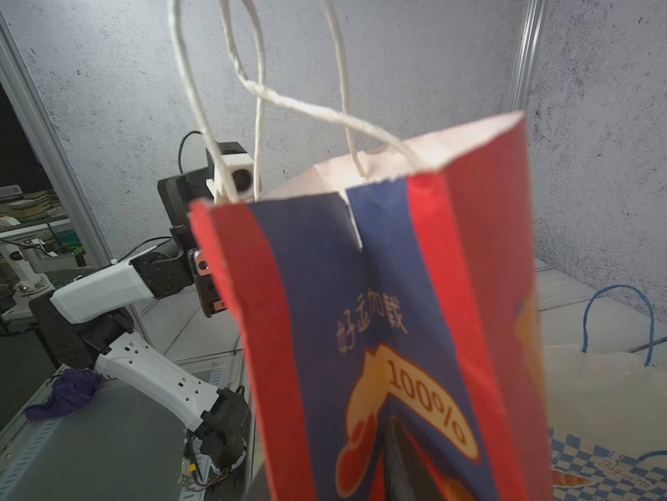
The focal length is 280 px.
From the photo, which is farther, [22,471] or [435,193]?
[22,471]

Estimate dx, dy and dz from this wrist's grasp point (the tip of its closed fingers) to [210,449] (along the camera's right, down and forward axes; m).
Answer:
(-0.221, 0.272, 0.394)

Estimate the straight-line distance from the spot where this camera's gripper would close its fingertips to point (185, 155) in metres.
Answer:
0.632

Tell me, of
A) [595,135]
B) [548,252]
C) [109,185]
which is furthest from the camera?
[548,252]

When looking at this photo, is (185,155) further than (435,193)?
Yes

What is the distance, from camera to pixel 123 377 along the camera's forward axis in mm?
413

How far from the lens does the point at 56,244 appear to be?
0.713m

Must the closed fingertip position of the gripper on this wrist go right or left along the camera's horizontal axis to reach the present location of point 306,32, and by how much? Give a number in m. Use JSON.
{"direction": "left", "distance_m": 0.054}

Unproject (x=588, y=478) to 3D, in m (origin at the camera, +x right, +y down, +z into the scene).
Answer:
(0.279, 0.232, 0.283)

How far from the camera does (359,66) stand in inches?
23.10

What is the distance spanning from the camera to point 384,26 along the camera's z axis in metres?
0.568

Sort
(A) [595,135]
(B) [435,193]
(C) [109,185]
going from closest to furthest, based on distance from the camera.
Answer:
(B) [435,193], (A) [595,135], (C) [109,185]

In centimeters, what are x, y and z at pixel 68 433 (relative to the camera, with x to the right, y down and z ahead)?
(-59.6, 38.3, 62.9)

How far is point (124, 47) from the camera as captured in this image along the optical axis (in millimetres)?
516

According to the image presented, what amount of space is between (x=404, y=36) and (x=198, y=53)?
1.300 ft

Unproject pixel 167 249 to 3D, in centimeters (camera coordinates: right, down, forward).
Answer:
(-18.8, 0.0, 32.5)

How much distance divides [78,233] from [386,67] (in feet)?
2.334

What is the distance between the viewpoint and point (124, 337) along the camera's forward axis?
418 mm

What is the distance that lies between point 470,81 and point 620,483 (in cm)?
67.9

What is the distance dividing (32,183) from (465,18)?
977 mm

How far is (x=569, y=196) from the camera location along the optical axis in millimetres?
587

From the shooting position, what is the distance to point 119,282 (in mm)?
349

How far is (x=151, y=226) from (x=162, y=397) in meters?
0.357

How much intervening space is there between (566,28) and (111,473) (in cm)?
121.2

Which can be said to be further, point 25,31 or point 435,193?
point 25,31

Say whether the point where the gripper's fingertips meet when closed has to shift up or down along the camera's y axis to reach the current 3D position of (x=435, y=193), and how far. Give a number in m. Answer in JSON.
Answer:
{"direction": "up", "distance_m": 0.064}

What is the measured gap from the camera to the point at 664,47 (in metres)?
0.424
